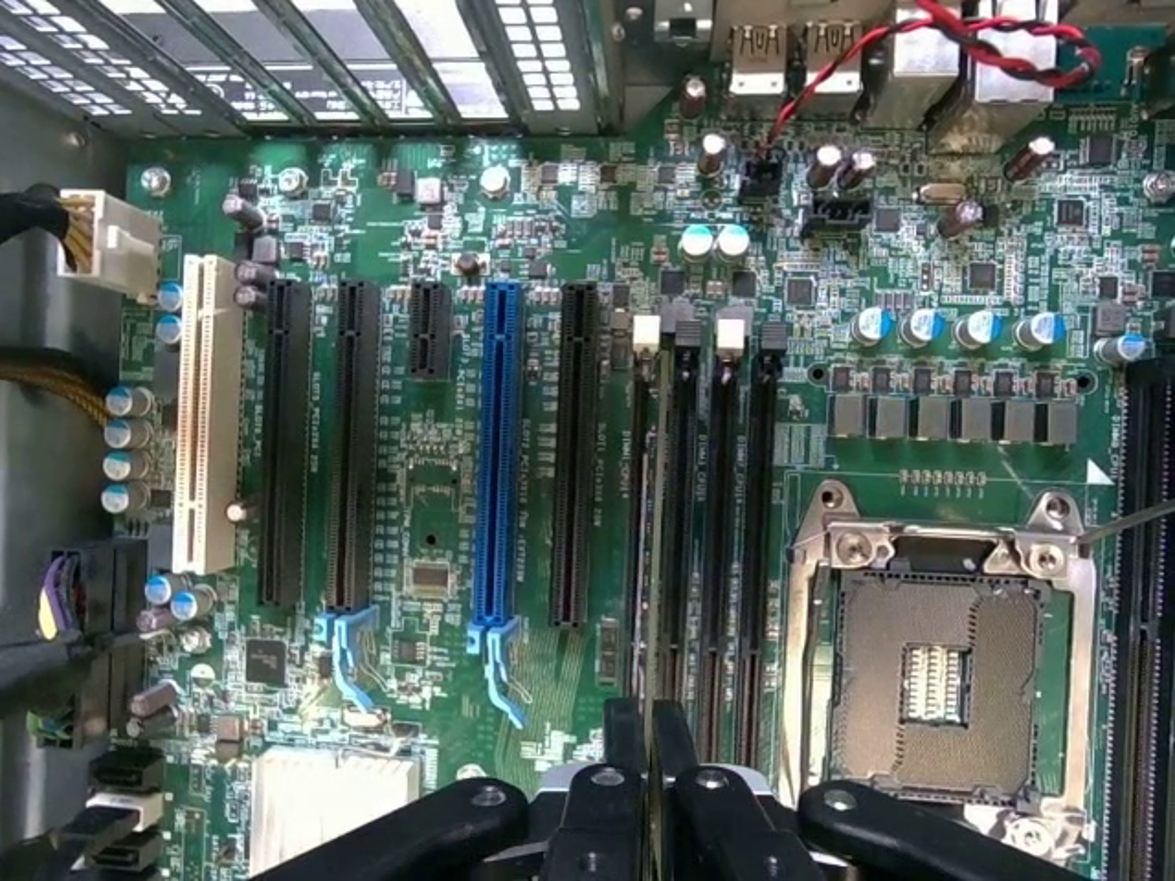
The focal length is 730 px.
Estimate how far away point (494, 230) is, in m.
0.20
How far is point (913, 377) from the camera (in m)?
0.19
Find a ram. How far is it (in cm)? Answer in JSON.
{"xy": [647, 549], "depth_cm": 19.3}
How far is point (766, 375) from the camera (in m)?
0.18
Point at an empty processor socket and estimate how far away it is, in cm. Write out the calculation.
Pixel: (935, 672)
Edges: (929, 796), (941, 576)
Size in pixels = √((941 - 929)² + (796 - 576)²) = 220 px
Physical size ≈ 5.7 cm
Distance from the camera = focal length · physical size / size in pixels = 730 · 5.7 / 220 = 18.9 cm
